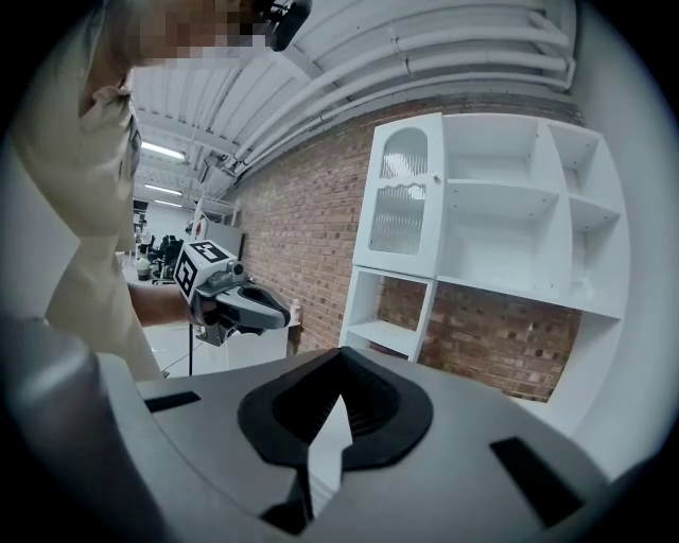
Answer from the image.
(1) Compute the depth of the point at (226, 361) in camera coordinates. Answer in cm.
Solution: 81 cm.
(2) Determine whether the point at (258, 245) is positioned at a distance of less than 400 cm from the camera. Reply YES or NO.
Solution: YES.
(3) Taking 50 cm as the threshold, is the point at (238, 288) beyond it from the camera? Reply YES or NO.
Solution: NO.
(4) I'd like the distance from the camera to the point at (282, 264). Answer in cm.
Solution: 147 cm.
